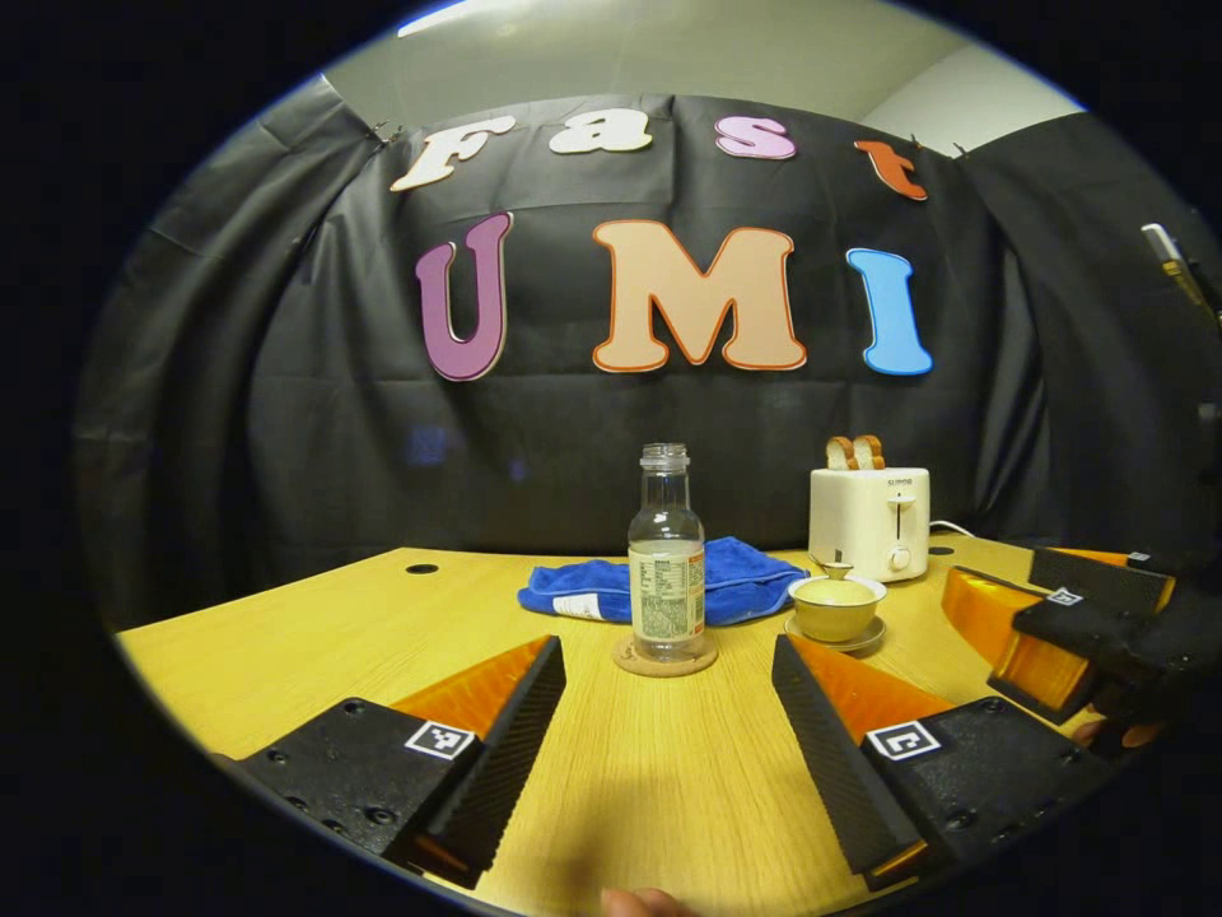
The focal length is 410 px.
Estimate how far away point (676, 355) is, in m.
0.619
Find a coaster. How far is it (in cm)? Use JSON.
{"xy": [663, 670], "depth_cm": 28.9}
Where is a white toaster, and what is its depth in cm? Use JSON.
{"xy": [867, 504], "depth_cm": 43.4}
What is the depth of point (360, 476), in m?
0.617
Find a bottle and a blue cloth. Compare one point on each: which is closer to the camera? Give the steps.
Bottle: pixel (663, 533), depth ≈ 30.8 cm
Blue cloth: pixel (578, 590), depth ≈ 42.7 cm
Comparison: 30.8 < 42.7
Closer: bottle
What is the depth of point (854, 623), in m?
0.285
